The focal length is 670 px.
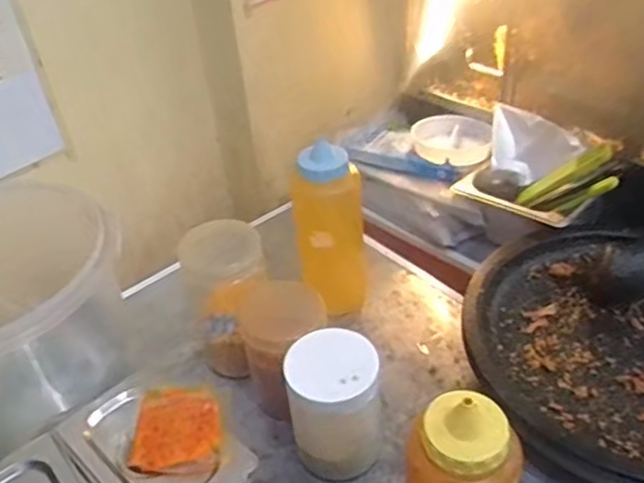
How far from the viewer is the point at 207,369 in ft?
2.604

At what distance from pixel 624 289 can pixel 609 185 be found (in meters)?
0.127

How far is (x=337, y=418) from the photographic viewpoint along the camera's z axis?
0.649 metres

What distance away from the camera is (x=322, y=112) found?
1.059 m

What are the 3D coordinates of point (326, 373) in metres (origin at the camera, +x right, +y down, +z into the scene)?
(0.004, 0.123, 0.625)

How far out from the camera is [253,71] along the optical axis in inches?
36.41

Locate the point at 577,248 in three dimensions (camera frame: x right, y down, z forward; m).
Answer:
(0.331, 0.009, 0.857)

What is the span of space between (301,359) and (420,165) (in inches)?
18.13

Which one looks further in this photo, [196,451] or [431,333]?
[431,333]

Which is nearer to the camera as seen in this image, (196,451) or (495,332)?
(196,451)

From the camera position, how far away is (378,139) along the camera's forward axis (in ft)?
3.488

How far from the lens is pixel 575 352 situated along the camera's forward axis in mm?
731

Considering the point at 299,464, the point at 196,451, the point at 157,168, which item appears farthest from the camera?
the point at 157,168

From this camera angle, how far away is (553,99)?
1011 millimetres

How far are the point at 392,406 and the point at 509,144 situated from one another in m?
0.439

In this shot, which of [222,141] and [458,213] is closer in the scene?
[458,213]

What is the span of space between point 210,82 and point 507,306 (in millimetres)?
535

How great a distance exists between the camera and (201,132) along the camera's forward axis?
40.26 inches

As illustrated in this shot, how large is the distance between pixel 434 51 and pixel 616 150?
322mm

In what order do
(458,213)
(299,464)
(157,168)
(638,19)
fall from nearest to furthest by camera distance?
(299,464) → (638,19) → (458,213) → (157,168)

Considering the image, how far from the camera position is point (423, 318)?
849 millimetres

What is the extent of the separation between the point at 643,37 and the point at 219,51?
56.4 cm

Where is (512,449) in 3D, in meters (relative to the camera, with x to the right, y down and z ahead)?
(0.138, 0.149, 0.481)
